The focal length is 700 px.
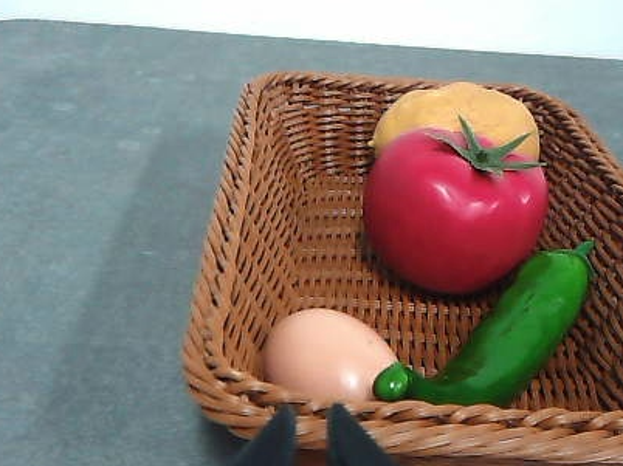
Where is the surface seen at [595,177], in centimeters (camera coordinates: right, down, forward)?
(14.3, -2.8, 35.7)

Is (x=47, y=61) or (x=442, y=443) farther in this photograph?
(x=47, y=61)

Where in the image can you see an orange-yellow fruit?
(453, 112)

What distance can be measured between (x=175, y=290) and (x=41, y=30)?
0.440m

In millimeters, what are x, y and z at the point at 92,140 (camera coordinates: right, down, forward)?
(-148, -63, 480)

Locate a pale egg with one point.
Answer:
(327, 353)

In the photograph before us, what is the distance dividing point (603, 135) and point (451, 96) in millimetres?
230

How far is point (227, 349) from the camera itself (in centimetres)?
22.6

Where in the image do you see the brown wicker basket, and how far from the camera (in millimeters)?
(254, 209), 313 millimeters

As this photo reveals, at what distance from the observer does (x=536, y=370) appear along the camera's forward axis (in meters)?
0.276

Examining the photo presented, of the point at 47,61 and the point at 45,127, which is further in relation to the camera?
the point at 47,61

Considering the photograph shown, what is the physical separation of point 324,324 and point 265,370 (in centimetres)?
2.8

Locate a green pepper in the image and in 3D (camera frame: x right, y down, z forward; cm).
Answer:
[502, 335], at (7.5, 4.0, 27.5)

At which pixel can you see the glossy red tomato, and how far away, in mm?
[456, 206], 302 mm

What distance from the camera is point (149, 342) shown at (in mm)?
307

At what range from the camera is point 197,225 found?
1.301 ft

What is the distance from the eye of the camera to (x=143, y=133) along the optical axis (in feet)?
1.620

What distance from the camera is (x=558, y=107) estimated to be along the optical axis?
1.374 feet

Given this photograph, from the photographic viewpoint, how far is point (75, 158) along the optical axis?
45.3 cm

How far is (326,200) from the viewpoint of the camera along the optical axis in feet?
1.359

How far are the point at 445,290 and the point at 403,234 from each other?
1.42 inches

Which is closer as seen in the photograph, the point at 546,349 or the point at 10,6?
the point at 546,349
